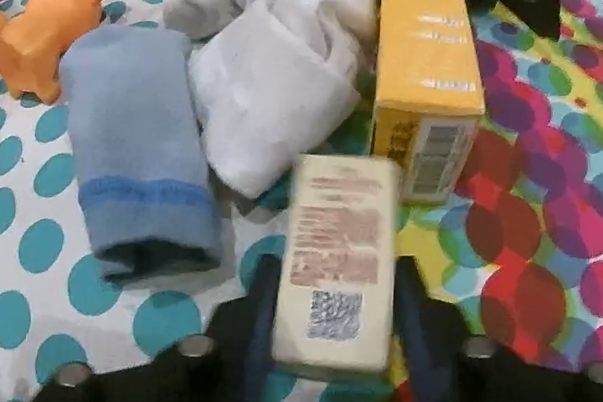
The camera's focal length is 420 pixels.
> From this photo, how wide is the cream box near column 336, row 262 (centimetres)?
Approximately 2.9 cm.
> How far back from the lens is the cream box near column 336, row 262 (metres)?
I'd estimate 0.107 m.
